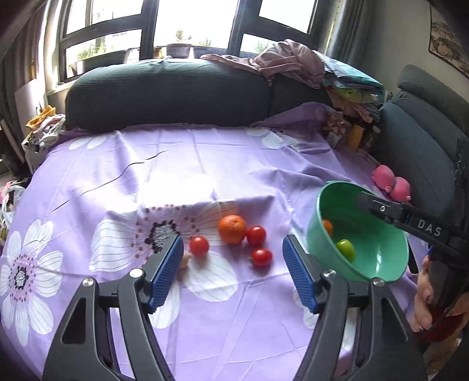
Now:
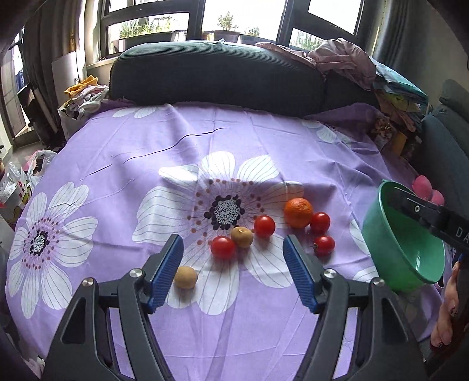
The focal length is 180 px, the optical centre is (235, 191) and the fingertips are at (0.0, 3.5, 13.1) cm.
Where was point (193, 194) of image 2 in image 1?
[133, 223]
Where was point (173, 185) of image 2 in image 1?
[116, 217]
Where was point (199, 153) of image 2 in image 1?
[140, 182]
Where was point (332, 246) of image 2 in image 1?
[269, 258]
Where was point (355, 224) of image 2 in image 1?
[293, 232]
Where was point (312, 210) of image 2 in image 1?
[246, 226]
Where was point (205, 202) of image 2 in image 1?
[144, 230]
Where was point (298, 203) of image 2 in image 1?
[228, 221]
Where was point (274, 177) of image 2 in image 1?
[207, 197]
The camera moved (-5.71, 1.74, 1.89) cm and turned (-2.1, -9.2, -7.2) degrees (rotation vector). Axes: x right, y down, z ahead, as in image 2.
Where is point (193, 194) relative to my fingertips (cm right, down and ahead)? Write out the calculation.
Same point in image 1: (133, 223)
Lens distortion: too large to triangulate
Depth by eye ≈ 23.0 cm
Right of the camera = (x − centre x) × depth ÷ focal length = (193 − 235) × 23.0 ÷ 180 = -5.4 cm
Down from the camera = (y − centre y) × depth ÷ focal length = (194 − 191) × 23.0 ÷ 180 = 0.4 cm
Offset = (right, down, depth) − fingertips = (-5.4, 0.4, 23.0) − (0.0, 3.5, 13.1) = (-5.4, -3.1, 9.9) cm
Is that point where the fingertips would close? no
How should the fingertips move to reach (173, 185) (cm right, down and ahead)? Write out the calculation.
Same point in image 1: (116, 217)
Lens distortion: too large to triangulate
Depth by eye ≈ 23.0 cm
Right of the camera ≈ -8.3 cm
Down from the camera ≈ -0.8 cm
Offset = (right, down, depth) − fingertips = (-8.3, -0.8, 23.0) − (0.0, 3.5, 13.1) = (-8.3, -4.3, 9.9) cm
Is that point where the fingertips would close? no
